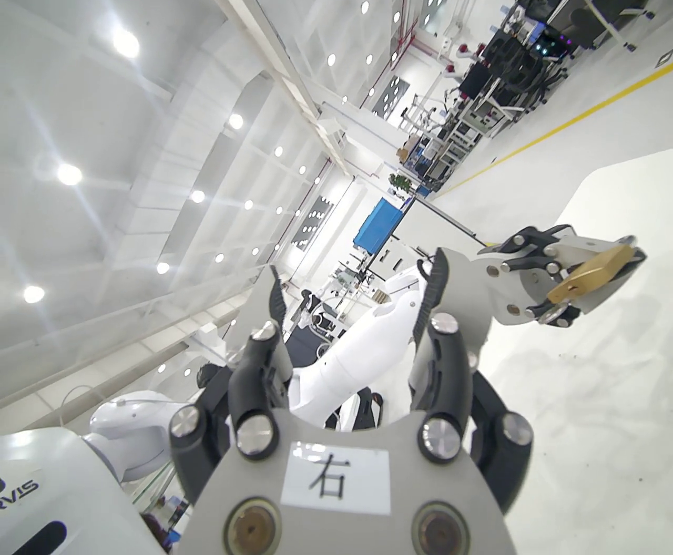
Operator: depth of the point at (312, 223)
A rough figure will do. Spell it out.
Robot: six hundred fourteen centimetres
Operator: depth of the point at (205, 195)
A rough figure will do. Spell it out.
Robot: three hundred sixty-six centimetres
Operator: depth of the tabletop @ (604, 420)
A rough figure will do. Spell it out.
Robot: twenty-four centimetres
